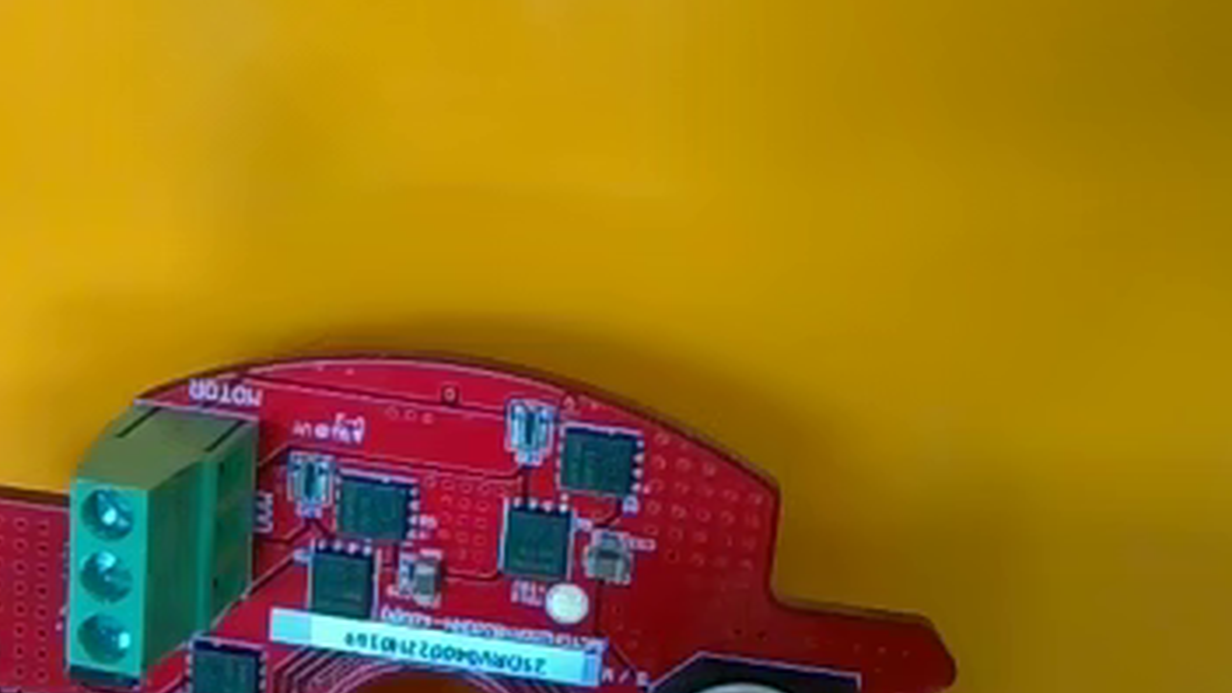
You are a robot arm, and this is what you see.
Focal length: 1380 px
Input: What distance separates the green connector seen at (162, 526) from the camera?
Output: approx. 106 mm
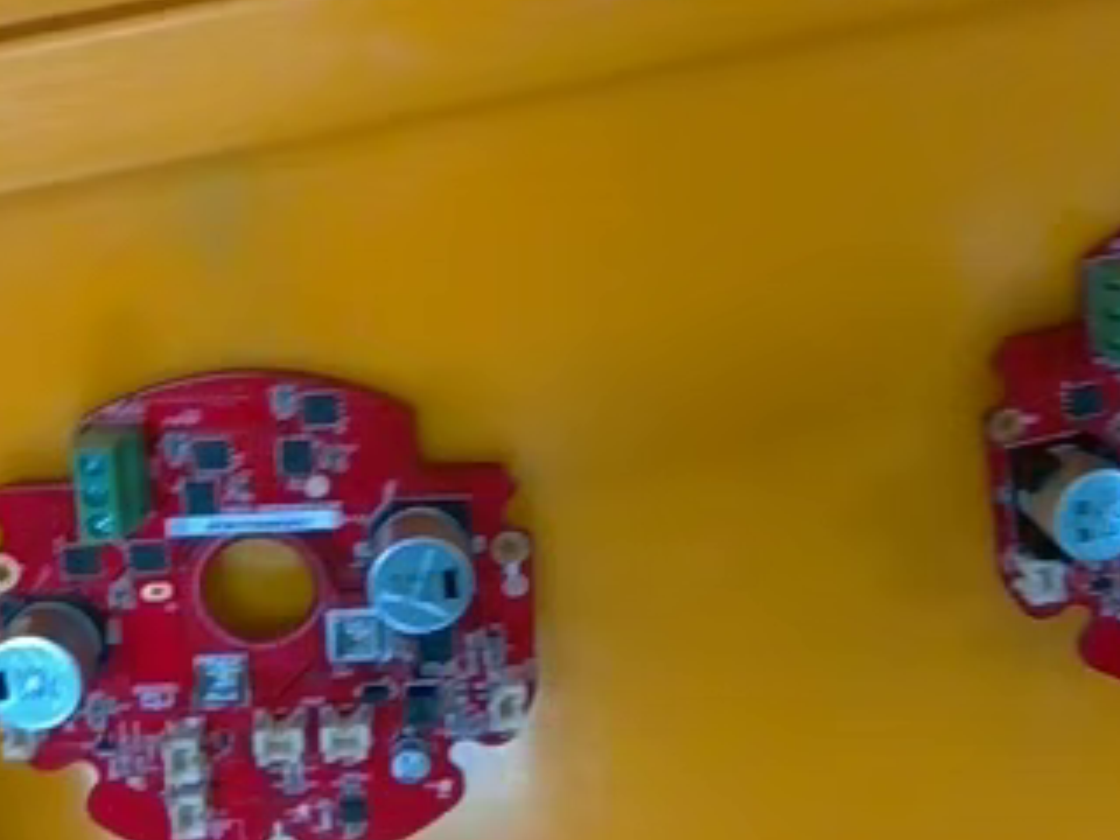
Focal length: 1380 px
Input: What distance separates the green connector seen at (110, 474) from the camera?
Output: approx. 210 mm
